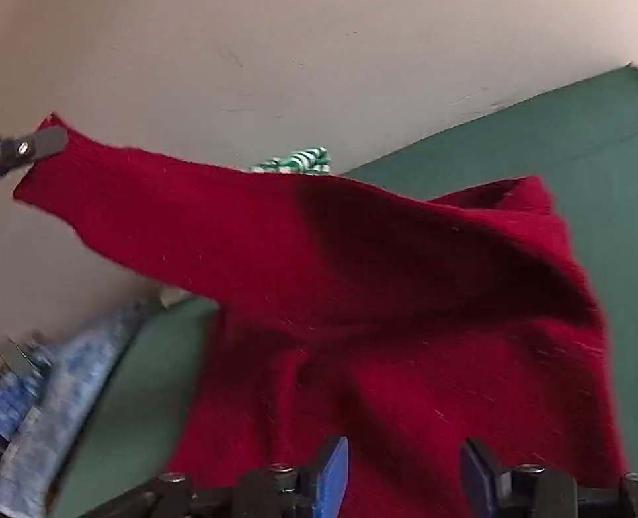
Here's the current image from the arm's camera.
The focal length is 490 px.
[request] quick q: the surface at [430, 184] under 40 centimeters from the cam?
[reply] no
[request] Determine whether the surface at [601, 261] is located at a distance greater than 20 centimeters from the camera.
[reply] yes
[request] Compute the depth of the surface at [619, 282] in camera coordinates. (Unit: centimetres) A rough figure will do.
[reply] 30 centimeters
